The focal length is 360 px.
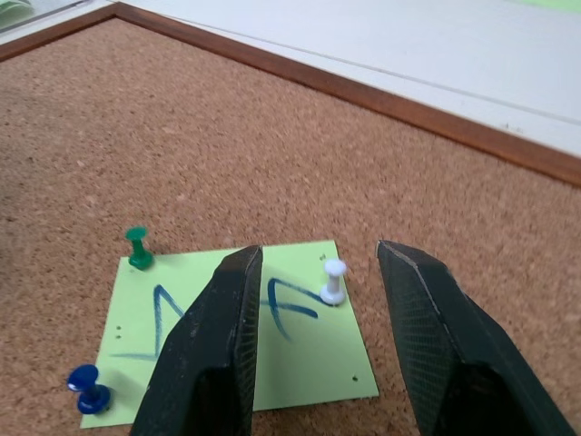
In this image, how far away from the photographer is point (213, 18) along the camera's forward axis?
0.290 meters

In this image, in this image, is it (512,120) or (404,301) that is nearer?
(404,301)

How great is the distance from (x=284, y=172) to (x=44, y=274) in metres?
0.094

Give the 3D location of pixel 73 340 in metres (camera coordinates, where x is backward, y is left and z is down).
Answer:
(-0.106, 0.063, 0.036)

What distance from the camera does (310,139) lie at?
0.164 m

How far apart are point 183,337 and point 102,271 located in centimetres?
7.4

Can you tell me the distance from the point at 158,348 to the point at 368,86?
6.24 inches

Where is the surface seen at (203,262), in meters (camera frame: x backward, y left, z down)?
(-0.122, 0.028, 0.015)

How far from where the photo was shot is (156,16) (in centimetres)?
25.5

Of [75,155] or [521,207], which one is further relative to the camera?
[75,155]

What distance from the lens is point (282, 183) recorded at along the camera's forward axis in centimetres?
14.6

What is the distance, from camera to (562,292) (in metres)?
0.113

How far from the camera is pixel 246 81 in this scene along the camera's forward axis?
199 mm

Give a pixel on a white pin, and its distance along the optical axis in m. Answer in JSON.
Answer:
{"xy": [333, 281], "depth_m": 0.106}

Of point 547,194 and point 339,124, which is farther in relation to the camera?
point 339,124

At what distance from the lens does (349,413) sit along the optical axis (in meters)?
0.092

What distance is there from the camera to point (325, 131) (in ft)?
0.551

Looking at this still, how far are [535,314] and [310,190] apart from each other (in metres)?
0.085
